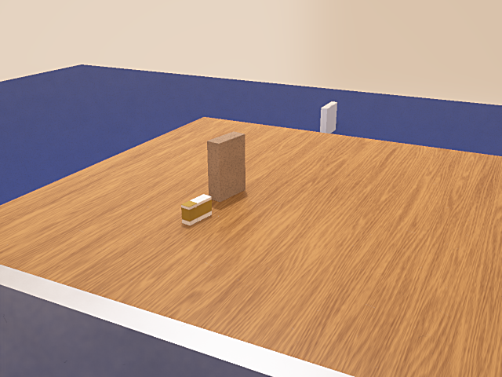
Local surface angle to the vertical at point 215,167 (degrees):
0
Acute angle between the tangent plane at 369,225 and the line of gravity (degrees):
90
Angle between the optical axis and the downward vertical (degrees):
68
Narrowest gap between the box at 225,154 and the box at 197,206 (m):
0.056
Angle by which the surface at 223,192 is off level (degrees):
90
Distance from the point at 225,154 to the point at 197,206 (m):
0.134
